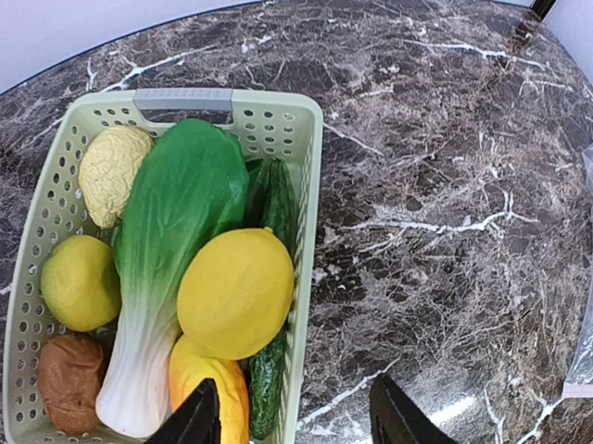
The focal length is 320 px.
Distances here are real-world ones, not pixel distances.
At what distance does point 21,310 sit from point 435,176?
37.5 centimetres

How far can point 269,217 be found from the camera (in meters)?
0.24

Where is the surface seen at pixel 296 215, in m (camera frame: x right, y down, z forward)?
(0.007, -0.006, 0.254)

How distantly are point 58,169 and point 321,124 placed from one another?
20.7 centimetres

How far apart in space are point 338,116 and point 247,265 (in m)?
0.20

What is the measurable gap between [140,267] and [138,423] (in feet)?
0.36

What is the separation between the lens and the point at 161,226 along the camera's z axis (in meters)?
0.20

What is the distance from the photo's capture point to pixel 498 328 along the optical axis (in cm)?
24.1

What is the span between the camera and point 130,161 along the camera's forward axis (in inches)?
8.62

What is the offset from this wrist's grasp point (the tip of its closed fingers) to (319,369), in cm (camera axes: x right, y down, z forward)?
(2.2, 6.2, 14.1)

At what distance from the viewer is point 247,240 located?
181 millimetres

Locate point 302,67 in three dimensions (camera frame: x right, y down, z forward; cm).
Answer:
(1.5, -17.4, 32.6)

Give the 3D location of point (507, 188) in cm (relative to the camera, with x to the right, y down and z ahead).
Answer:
(23.5, -3.8, 28.5)

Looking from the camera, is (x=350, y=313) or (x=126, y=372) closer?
(x=126, y=372)

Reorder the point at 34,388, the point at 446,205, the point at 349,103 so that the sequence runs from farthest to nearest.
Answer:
the point at 349,103 → the point at 446,205 → the point at 34,388

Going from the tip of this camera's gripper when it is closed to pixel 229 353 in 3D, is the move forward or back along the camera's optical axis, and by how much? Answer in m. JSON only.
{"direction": "forward", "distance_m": 0.079}

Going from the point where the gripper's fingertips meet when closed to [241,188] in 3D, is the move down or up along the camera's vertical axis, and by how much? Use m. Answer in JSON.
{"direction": "up", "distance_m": 0.078}

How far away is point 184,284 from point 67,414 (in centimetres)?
14.6

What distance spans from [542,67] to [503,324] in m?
0.42

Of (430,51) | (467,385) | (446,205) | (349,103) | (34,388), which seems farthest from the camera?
(430,51)

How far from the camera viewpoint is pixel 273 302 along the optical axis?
0.17 m

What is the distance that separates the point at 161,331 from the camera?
194mm

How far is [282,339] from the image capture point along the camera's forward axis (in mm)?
209

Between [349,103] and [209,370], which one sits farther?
[349,103]

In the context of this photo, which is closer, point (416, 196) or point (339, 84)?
point (416, 196)

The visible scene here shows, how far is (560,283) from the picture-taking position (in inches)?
9.97

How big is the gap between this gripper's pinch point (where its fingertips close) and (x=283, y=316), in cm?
8.8
